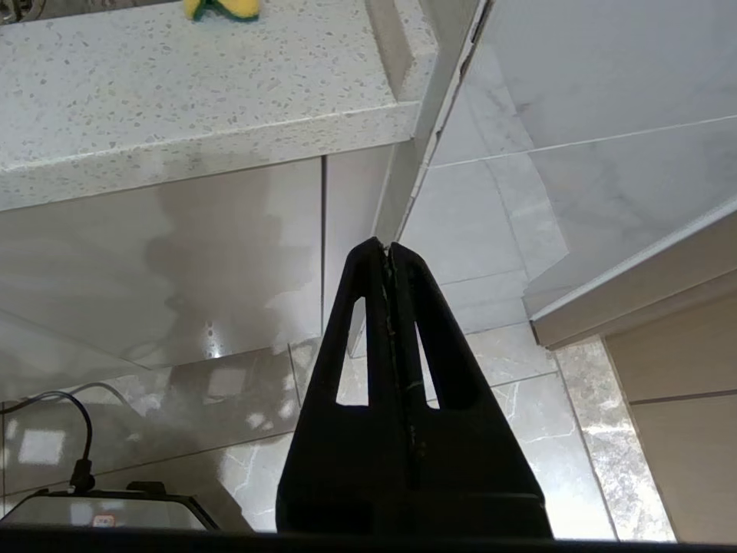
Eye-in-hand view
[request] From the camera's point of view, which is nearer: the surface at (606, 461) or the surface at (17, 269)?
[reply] The surface at (17, 269)
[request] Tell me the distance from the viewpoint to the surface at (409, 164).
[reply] 34.1 cm
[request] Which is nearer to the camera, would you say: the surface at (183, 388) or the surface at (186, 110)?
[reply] The surface at (186, 110)
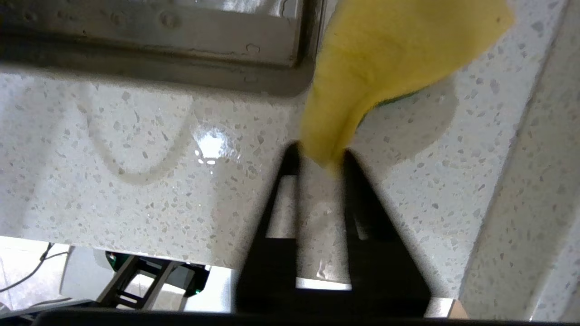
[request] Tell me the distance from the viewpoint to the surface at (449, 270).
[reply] 16.4 cm
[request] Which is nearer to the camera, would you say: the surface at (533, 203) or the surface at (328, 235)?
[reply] The surface at (533, 203)
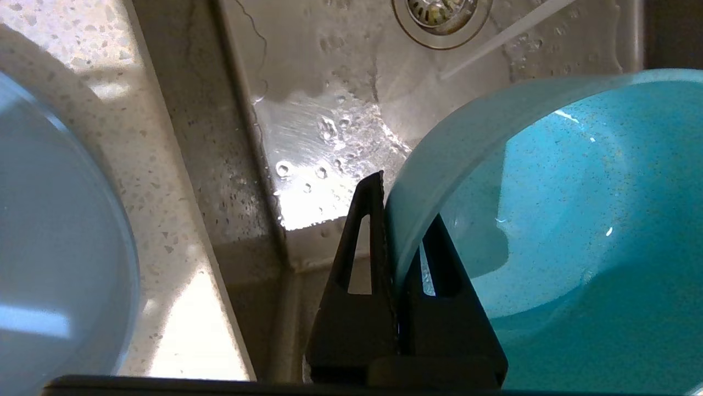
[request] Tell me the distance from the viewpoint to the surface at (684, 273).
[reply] 11.9 cm
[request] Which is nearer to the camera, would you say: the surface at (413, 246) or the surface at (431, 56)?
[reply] The surface at (413, 246)
